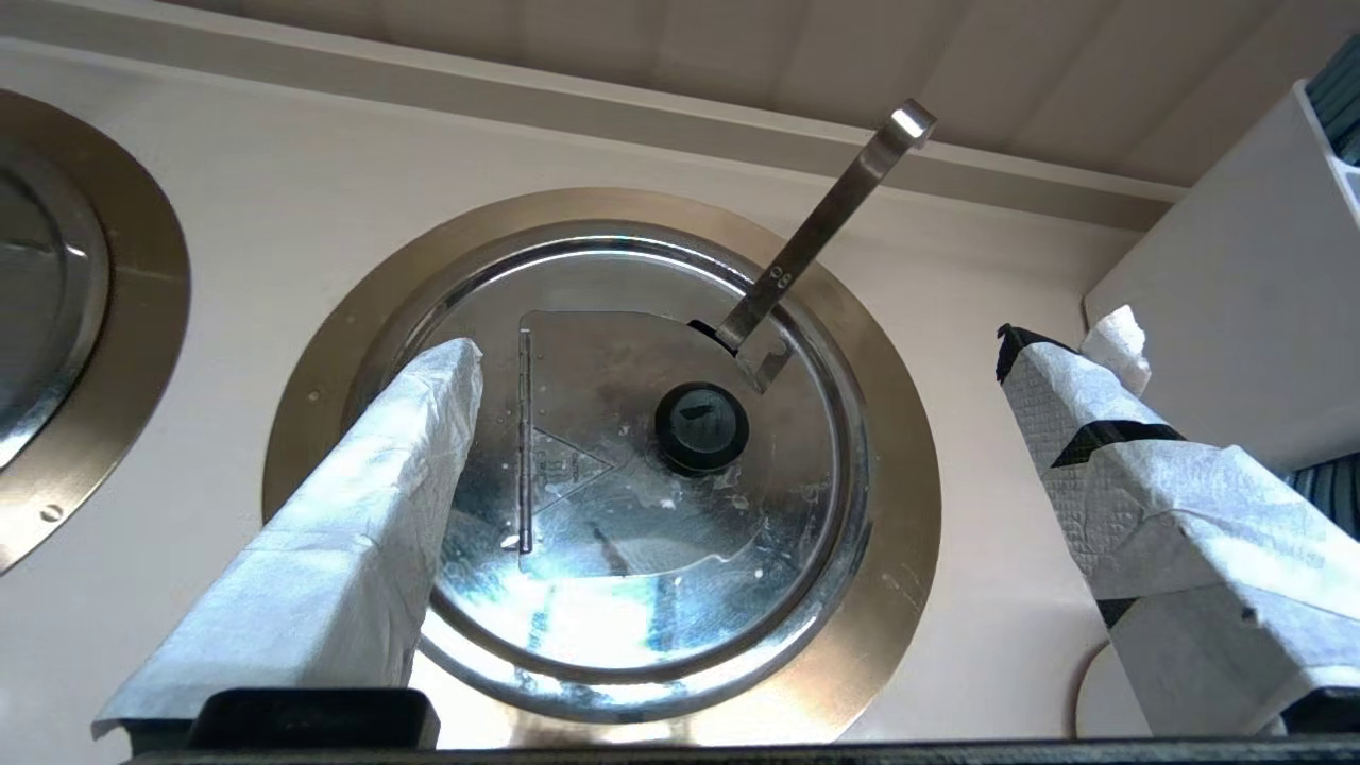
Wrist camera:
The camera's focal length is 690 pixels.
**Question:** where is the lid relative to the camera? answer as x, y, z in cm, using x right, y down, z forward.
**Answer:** (-29.2, -5.8, 31.4)

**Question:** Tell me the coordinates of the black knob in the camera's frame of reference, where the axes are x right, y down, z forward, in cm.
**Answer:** (0.8, 1.4, 31.6)

